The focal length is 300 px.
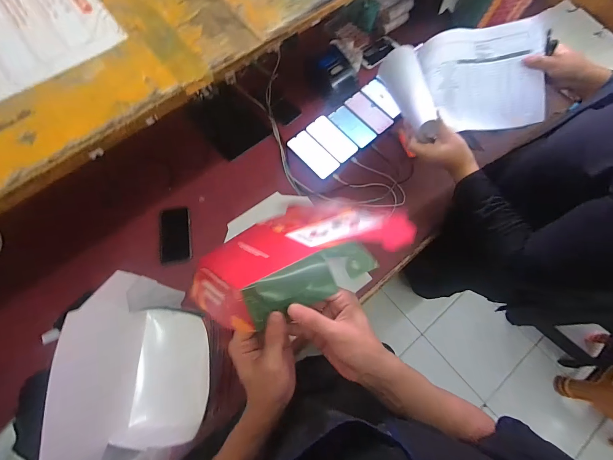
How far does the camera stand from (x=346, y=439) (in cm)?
28.3

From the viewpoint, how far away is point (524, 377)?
1.617m

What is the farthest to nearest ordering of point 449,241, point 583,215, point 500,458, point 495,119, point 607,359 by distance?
point 607,359 > point 449,241 > point 495,119 > point 583,215 > point 500,458

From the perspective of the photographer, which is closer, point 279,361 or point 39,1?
point 279,361

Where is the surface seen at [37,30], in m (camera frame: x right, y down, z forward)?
(-0.409, -0.303, 0.449)

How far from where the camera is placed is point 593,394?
4.158 feet

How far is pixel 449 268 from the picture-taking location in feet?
2.983

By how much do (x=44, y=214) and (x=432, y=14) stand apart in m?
1.417

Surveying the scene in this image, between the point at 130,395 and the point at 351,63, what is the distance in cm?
100.7

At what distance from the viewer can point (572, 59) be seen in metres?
0.605

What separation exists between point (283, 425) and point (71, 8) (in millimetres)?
687

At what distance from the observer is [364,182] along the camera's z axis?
2.794 feet

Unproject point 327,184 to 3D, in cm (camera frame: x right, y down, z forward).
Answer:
(6.0, -13.3, 85.8)

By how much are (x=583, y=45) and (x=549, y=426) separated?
6.111ft

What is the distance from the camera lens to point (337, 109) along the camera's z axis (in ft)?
3.081

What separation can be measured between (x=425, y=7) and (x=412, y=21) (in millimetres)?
61

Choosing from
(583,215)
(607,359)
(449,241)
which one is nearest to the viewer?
(583,215)

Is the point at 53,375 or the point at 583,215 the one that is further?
the point at 583,215

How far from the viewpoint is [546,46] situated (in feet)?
1.981

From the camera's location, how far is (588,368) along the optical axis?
138.4 cm

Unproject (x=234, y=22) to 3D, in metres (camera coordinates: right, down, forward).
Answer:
(-0.115, -0.331, 0.472)

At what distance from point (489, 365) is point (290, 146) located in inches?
56.55

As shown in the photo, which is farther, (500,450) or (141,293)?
(141,293)
